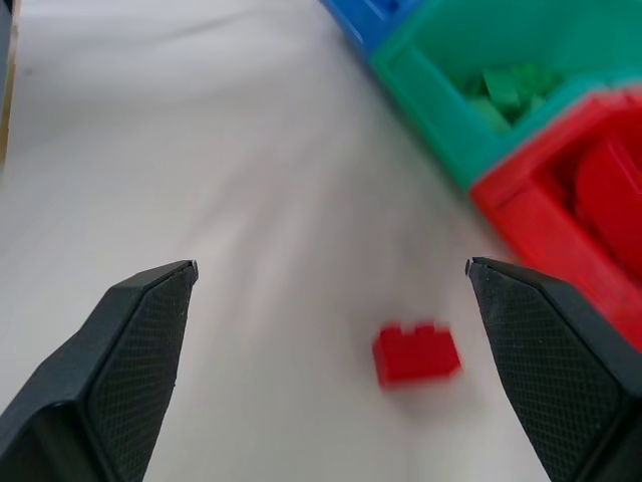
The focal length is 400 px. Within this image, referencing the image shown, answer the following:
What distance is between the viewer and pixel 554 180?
19.6cm

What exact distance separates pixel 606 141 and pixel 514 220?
50mm

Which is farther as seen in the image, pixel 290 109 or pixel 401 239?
pixel 290 109

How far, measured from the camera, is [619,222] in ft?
0.54

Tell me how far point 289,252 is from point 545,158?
0.435 ft

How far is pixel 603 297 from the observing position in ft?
0.55

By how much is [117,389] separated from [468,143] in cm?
20.7

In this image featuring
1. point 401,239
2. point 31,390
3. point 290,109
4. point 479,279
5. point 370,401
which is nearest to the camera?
point 31,390

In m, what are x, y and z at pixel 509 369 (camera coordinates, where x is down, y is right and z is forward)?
(0.028, 0.041, 0.083)

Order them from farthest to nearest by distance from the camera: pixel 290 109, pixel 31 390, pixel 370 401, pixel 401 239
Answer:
pixel 290 109 → pixel 401 239 → pixel 370 401 → pixel 31 390

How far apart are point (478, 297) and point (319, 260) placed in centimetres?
11.2

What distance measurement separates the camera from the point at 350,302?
190 millimetres

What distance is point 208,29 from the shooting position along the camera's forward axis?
322 millimetres

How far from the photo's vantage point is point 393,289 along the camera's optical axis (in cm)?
19.7

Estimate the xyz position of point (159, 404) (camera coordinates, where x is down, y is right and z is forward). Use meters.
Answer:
(0.032, -0.030, 0.077)

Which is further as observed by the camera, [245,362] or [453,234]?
[453,234]

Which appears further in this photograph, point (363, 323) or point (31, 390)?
point (363, 323)

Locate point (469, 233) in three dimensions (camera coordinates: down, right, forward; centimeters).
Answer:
(-0.3, 8.7, 22.4)

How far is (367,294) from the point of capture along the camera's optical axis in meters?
0.19

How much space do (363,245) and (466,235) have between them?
0.06 metres

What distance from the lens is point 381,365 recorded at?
0.560ft

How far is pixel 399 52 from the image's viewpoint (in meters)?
0.26

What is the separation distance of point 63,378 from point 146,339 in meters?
0.02
